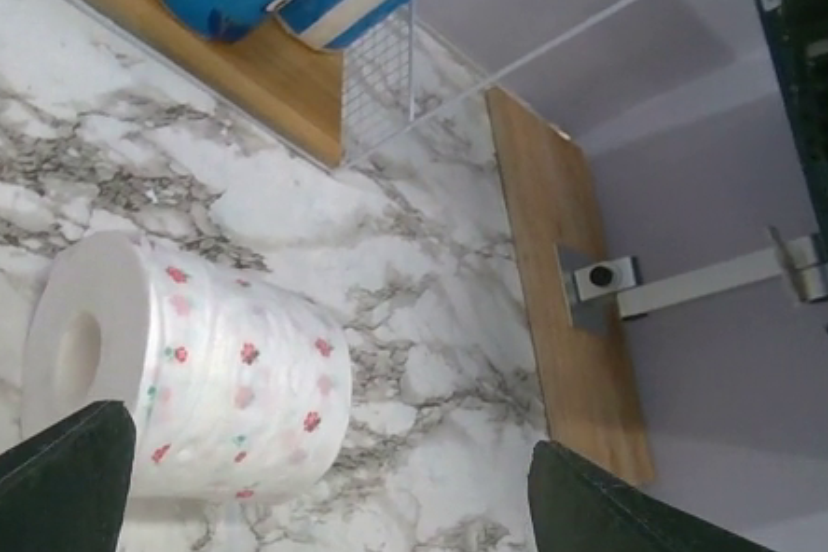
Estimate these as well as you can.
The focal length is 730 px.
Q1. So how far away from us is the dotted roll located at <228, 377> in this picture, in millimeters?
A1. Depth: 296 millimeters.

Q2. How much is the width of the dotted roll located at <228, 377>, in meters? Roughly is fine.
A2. Close to 0.10 meters.

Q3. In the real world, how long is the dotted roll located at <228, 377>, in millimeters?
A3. About 153 millimeters, I think.

